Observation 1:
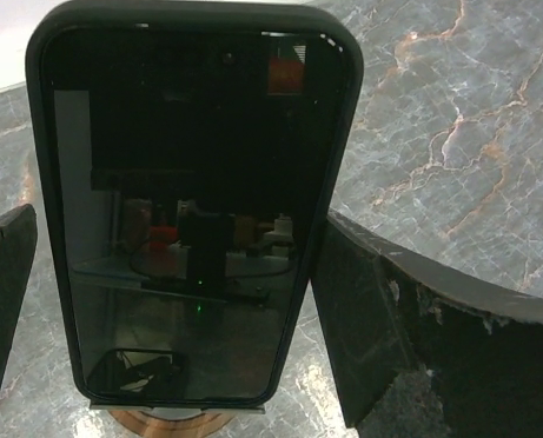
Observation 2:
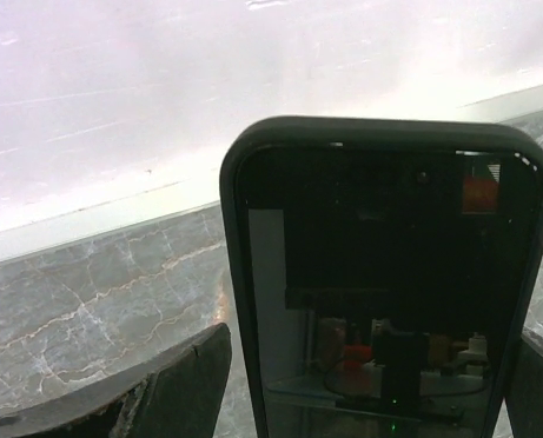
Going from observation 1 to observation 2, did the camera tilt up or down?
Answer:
up
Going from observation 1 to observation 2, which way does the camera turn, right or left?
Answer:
left
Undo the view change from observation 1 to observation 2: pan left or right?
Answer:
right
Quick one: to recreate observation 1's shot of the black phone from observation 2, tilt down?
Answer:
yes
